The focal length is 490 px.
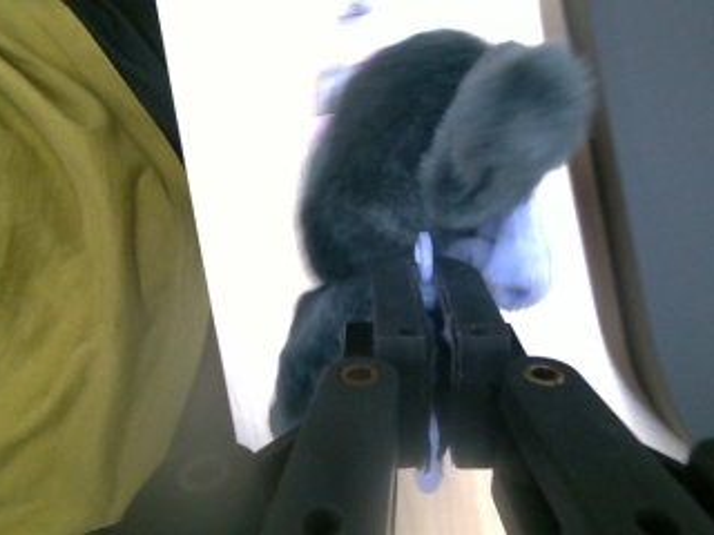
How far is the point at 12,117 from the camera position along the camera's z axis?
265mm

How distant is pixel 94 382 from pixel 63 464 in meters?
0.054

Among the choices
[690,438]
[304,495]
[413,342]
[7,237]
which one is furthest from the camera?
[7,237]

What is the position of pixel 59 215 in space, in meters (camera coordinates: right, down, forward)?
(-0.160, -0.028, 0.268)

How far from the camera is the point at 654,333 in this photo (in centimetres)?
18.1

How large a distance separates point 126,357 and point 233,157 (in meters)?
0.131

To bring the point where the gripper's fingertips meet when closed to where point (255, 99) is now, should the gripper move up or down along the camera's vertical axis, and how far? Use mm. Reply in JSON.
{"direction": "up", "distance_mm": 78}

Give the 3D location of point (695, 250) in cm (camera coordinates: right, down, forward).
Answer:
(12.8, -0.6, 17.7)

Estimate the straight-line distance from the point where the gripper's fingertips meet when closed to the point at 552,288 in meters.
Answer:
0.101

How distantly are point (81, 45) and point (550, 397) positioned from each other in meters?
0.329

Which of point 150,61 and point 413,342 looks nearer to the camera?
point 413,342

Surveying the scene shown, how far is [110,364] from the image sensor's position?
0.260 metres

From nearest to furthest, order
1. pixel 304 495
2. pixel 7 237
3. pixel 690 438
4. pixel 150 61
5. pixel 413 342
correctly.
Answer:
1. pixel 304 495
2. pixel 413 342
3. pixel 690 438
4. pixel 7 237
5. pixel 150 61

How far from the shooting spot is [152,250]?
0.893 ft

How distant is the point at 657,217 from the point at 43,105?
0.288 meters

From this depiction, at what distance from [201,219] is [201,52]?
0.234 ft

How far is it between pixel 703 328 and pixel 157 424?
28.2cm

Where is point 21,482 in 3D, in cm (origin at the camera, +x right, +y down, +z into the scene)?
(-18.3, 11.8, 27.1)

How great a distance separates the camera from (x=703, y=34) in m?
0.171

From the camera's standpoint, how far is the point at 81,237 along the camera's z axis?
0.270m

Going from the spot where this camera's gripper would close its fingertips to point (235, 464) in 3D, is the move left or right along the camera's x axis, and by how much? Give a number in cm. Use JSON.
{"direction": "left", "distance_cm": 2.8}

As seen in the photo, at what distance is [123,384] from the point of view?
10.61 inches

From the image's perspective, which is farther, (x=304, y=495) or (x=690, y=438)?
(x=690, y=438)

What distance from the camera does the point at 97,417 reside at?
0.268m

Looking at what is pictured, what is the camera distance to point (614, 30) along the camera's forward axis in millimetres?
176

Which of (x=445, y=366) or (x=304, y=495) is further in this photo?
(x=445, y=366)

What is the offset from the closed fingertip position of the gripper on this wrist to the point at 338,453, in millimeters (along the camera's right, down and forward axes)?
(-16, 15, -56)
